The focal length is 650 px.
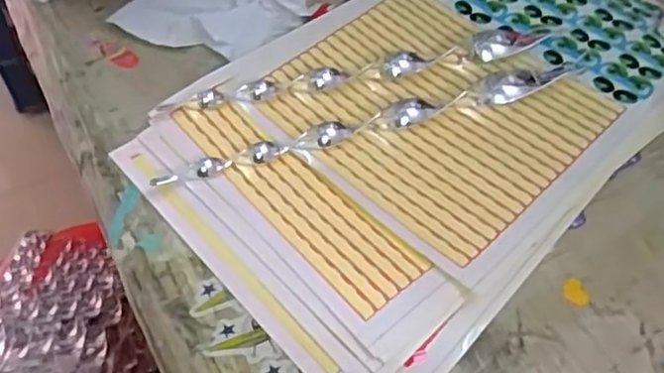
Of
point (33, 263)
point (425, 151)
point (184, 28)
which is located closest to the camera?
point (425, 151)

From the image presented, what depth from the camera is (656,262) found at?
383mm

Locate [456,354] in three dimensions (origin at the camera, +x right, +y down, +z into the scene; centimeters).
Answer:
(6.6, 8.9, 34.3)

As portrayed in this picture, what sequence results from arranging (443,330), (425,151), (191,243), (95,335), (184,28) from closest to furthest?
(443,330), (191,243), (425,151), (184,28), (95,335)

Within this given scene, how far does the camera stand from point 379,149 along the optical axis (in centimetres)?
42.0

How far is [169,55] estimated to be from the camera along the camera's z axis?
48.1 cm

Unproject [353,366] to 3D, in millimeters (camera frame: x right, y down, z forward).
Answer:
(11, 93, 337)

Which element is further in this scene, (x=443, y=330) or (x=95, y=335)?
(x=95, y=335)

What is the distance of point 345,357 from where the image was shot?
0.338 metres

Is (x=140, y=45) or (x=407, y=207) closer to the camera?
(x=407, y=207)

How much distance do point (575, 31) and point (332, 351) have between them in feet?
1.014

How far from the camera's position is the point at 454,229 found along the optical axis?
0.377 metres

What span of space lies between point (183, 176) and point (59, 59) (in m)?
0.156

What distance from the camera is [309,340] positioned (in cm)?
34.6

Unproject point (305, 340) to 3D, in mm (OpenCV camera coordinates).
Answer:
(-14, 82, 346)

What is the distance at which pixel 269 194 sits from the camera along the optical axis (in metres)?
0.394

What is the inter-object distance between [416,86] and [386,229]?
0.421 feet

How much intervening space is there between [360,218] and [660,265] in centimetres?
17.9

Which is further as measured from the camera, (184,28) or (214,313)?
(184,28)

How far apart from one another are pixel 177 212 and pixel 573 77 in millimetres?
286

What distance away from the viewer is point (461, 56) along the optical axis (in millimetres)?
456

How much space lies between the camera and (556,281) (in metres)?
0.373

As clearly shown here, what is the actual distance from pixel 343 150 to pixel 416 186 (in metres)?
0.053
